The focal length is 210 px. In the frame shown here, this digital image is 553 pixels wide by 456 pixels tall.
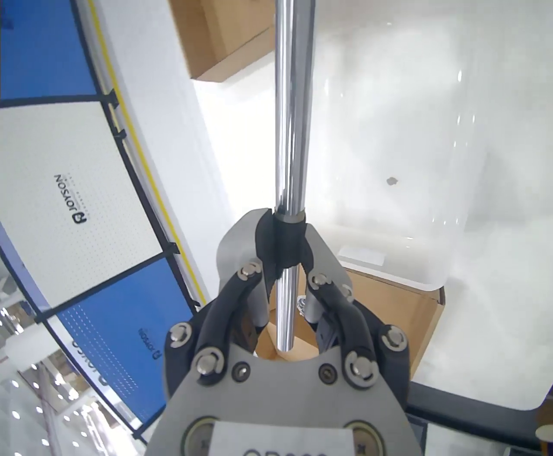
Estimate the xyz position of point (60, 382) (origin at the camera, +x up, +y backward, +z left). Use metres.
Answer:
(-2.104, -2.519, 2.957)

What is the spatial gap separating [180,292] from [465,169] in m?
2.203

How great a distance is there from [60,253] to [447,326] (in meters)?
2.048

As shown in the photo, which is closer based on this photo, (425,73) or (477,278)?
(425,73)

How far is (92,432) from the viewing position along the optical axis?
2.824 m

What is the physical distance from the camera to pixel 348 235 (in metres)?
0.349

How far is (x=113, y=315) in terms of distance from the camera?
1.556 metres

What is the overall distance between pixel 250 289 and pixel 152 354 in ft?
7.399

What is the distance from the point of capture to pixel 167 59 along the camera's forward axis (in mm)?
1099

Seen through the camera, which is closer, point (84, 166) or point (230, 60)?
point (230, 60)

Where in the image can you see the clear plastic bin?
(410, 128)

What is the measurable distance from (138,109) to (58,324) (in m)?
1.573

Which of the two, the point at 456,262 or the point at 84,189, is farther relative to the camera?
the point at 84,189

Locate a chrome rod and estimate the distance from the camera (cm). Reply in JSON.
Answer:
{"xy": [289, 108], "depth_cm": 9.3}

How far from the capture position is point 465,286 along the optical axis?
28.1 cm

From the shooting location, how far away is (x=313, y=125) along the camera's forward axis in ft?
1.003

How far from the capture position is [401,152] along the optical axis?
26.0 centimetres

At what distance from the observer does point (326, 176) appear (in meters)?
0.327

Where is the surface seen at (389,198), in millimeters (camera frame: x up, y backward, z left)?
(43, -291, -161)
